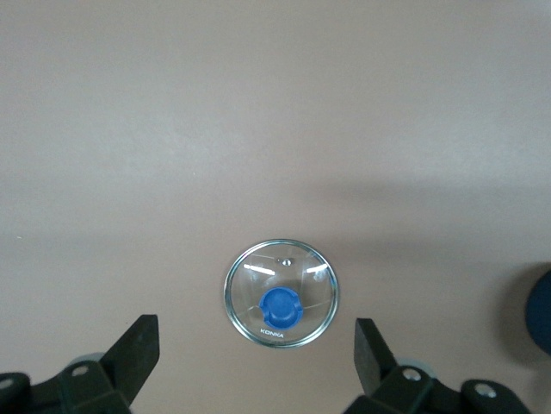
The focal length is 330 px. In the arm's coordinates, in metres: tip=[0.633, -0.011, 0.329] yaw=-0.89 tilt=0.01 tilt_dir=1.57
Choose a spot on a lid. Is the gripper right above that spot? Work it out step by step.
Lid: at (280, 288)
Where the gripper would land: (273, 234)
Gap right in the picture ≈ 0.009 m
Gap up in the picture ≈ -0.069 m
Picture right, in the arm's axes = (cos(yaw), sin(yaw)) = (cos(-0.89), sin(-0.89)) = (0.629, -0.777)
Picture up, in the arm's axes = (-sin(yaw), cos(yaw)) = (0.777, 0.629)
Move = gap right × picture right + gap up × picture up = 0.009 × (0.629, -0.777) + (-0.069) × (0.777, 0.629) = (-0.048, -0.050) m
New position = tip + move = (0.633, -0.011) + (-0.048, -0.050) = (0.585, -0.061) m
Length of the move = √((-0.048)² + (-0.050)²) = 0.069 m
Lined up (within 0.02 m)? 0.069 ≥ 0.02, so no
